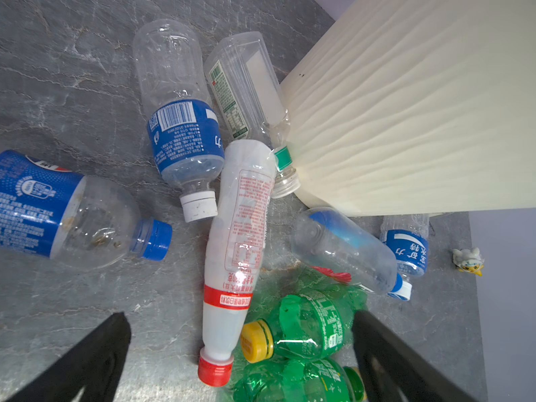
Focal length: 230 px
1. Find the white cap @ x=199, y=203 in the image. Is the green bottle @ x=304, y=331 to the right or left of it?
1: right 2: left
1
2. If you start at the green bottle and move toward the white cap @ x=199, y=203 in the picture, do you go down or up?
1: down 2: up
2
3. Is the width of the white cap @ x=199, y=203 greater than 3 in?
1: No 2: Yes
1
